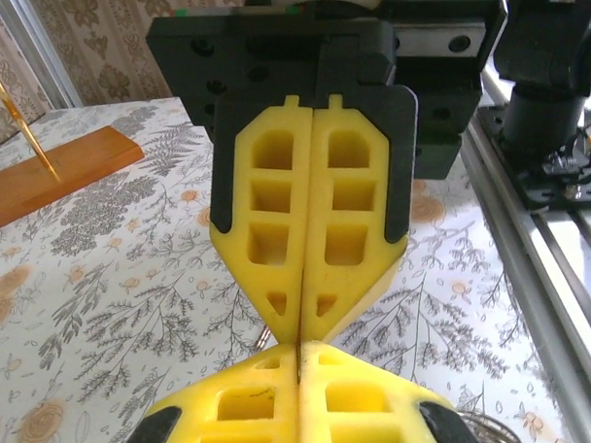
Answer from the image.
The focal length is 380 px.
From the lens, the point at (365, 84) is about 97 mm away.
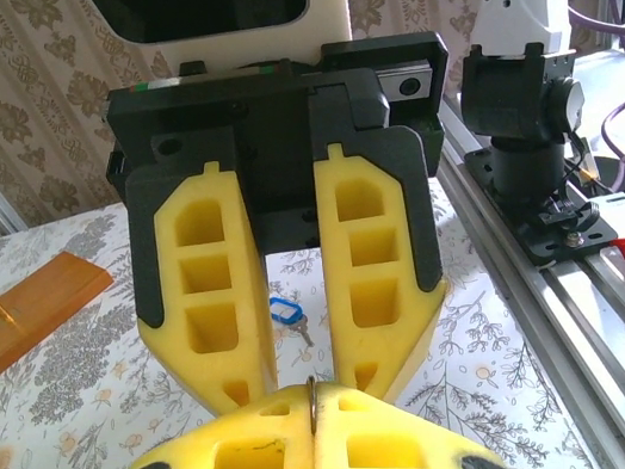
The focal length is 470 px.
From the lens, the point at (19, 329) is about 497 mm away.
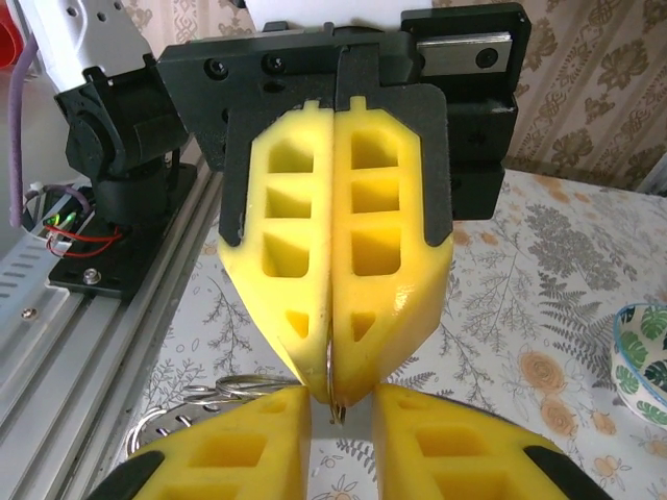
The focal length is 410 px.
From the lens, the point at (409, 52) is about 100 mm away.
